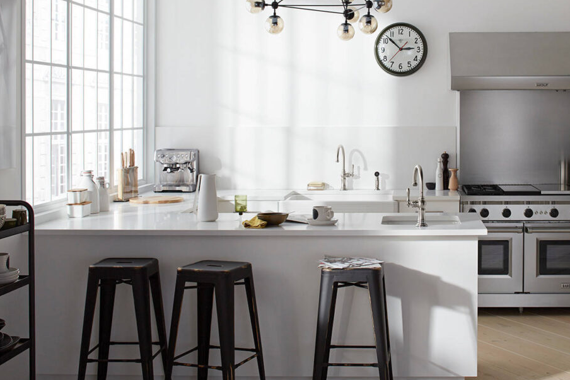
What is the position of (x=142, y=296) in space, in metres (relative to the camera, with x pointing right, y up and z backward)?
(-0.69, -0.51, -3.50)

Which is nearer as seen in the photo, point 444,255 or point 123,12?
point 444,255

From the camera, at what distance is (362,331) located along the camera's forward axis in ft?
12.3

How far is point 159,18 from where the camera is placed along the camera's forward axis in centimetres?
608

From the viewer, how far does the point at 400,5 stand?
5.84 meters

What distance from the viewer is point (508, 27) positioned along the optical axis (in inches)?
227

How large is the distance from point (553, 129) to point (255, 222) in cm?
318

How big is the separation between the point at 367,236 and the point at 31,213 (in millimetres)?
1634

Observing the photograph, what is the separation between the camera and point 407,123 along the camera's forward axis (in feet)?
19.5

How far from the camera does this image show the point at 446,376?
376cm

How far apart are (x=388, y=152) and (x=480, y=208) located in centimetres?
99

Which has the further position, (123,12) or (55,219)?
(123,12)

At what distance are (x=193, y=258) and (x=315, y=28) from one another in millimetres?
2838

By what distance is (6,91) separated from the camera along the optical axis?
3.66 m

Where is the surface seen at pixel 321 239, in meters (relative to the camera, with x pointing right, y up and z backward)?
(0.19, -0.26, -3.77)

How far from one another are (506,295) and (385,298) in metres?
2.06

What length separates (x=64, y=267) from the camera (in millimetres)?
3873

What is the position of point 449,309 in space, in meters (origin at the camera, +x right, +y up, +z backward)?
(0.86, -0.62, -3.72)

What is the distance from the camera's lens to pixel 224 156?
6.10 m

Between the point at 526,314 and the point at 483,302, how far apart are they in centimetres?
34

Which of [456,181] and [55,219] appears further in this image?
[456,181]
